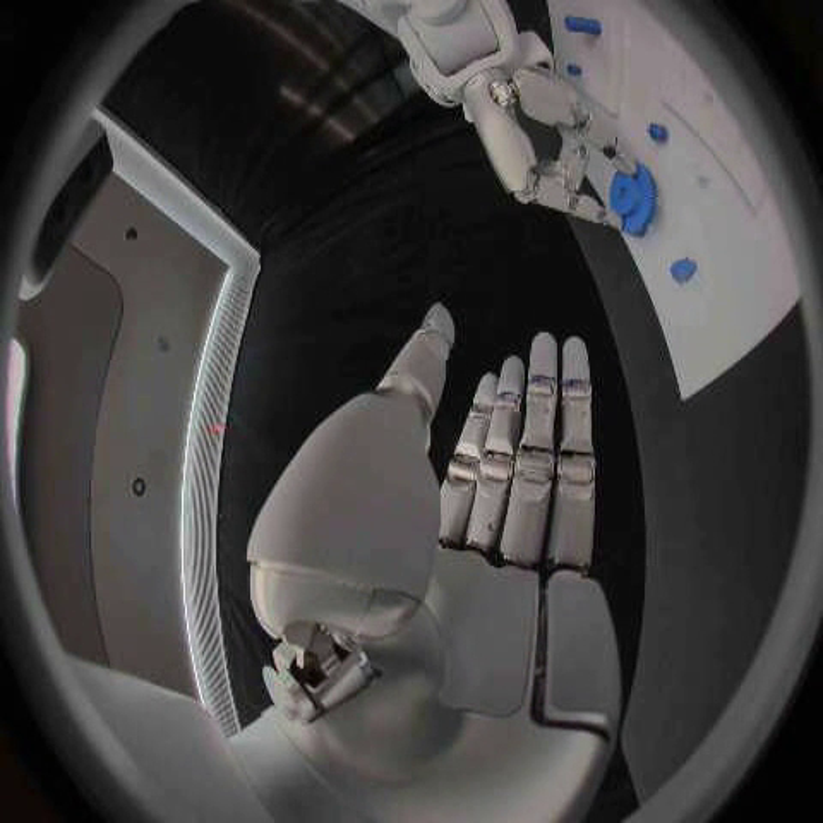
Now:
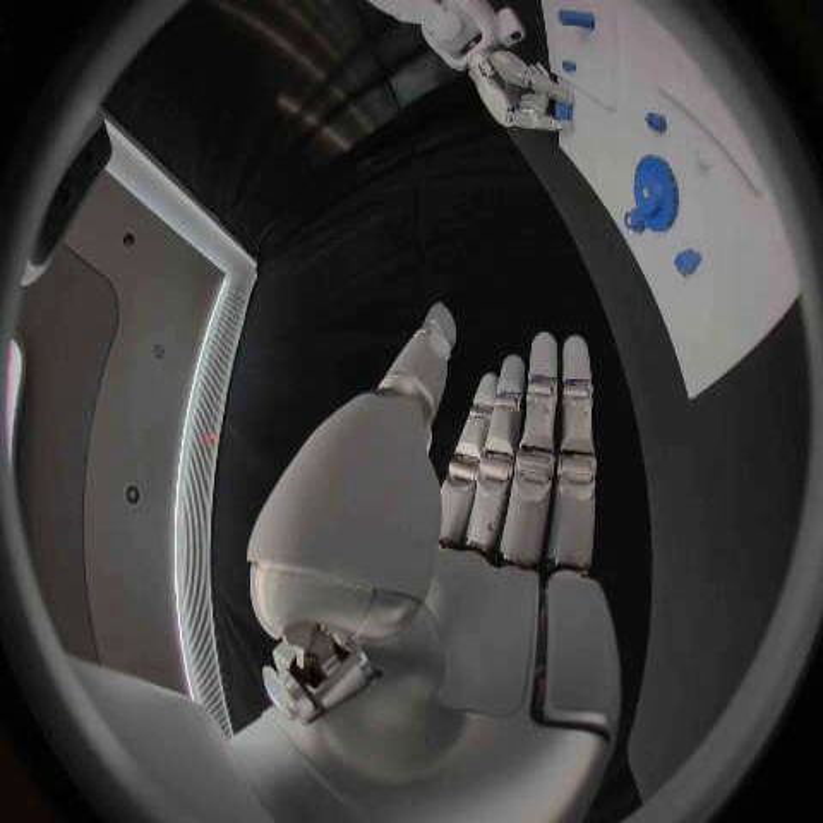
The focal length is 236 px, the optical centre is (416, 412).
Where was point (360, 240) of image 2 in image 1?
[364, 234]
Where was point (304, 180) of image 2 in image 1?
[307, 173]
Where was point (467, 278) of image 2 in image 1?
[469, 274]
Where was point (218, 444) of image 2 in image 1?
[223, 436]
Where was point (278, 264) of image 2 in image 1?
[281, 256]
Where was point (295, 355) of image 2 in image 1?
[299, 348]
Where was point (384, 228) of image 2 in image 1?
[388, 222]
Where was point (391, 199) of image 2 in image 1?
[395, 192]
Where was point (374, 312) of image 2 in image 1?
[377, 306]
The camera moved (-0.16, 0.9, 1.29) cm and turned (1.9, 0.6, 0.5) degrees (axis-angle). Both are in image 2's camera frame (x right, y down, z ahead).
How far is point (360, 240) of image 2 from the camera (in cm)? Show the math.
In image 1: (364, 234)
Lens distortion: too large to triangulate
Depth by eye ≈ 95.7 cm
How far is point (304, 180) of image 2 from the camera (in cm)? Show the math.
In image 1: (307, 173)
Lens distortion: too large to triangulate
Depth by eye ≈ 100.7 cm
